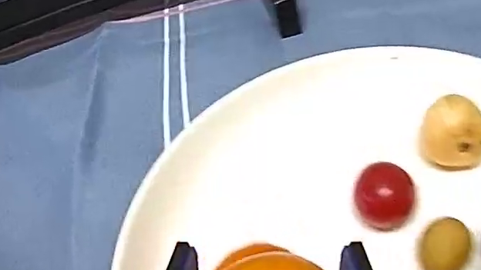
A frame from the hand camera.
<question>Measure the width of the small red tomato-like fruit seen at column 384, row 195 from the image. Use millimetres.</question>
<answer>28 mm</answer>
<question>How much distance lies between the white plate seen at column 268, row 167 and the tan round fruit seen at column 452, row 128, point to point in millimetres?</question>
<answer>98 mm</answer>
